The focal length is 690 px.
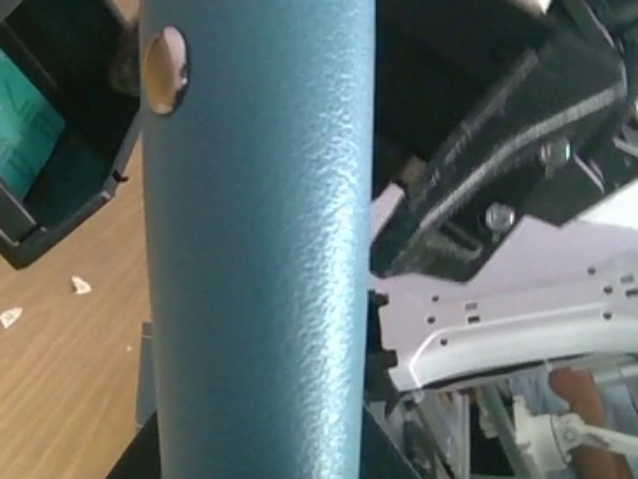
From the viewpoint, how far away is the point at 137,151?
564 millimetres

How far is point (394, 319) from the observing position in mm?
515

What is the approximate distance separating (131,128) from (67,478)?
0.219 meters

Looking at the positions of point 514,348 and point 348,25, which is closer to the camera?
point 348,25

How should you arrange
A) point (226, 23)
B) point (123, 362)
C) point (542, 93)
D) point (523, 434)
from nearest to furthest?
1. point (226, 23)
2. point (542, 93)
3. point (123, 362)
4. point (523, 434)

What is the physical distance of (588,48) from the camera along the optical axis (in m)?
0.163

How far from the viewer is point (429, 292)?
20.42 inches

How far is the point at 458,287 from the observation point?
0.514 m

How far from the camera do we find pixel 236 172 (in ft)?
0.161

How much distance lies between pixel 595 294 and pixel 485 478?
0.759 m

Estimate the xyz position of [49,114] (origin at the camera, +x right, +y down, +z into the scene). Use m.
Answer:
(-0.193, -0.089, 0.472)

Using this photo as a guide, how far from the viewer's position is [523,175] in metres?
0.175

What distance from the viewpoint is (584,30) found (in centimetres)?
22.9

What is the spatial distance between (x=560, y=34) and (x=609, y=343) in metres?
0.362

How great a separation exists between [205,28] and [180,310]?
21 millimetres

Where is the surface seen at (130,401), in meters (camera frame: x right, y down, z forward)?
(-0.132, 0.112, 0.473)

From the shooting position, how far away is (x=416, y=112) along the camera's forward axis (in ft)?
0.639

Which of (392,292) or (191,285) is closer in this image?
(191,285)

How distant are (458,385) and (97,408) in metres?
0.266

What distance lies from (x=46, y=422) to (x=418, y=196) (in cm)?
34.6

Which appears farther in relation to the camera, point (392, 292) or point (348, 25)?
point (392, 292)

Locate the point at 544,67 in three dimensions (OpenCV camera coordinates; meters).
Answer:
(0.050, -0.038, 0.155)

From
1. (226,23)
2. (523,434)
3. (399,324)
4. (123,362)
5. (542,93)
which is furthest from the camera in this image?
(523,434)
